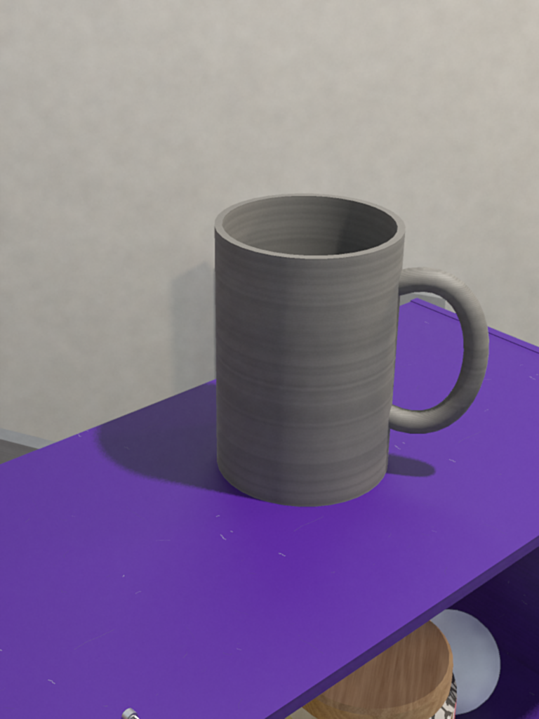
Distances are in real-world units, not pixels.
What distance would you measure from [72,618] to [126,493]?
77 mm

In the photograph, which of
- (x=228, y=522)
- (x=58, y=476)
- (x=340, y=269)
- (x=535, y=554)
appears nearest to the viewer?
(x=340, y=269)

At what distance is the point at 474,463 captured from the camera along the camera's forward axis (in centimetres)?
46.3

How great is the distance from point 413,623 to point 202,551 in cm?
8.4

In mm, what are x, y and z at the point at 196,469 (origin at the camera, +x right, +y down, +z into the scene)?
(-31, 47, 456)

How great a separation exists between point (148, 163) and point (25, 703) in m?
2.195

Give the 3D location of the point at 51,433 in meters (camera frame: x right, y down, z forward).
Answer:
(-0.556, 0.189, 2.722)

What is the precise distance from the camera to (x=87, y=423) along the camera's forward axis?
2726 millimetres

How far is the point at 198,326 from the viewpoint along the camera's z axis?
2.656 m

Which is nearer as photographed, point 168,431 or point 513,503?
point 513,503

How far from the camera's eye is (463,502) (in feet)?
1.431

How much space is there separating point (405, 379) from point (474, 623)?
6.09 inches

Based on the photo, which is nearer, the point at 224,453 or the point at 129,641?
the point at 129,641

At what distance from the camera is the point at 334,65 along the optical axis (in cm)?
241.7

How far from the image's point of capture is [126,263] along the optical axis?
2549 mm

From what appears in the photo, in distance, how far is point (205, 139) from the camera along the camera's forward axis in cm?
244.5

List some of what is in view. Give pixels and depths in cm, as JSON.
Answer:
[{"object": "mug", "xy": [321, 346], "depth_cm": 39.9}]

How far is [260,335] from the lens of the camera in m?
0.403
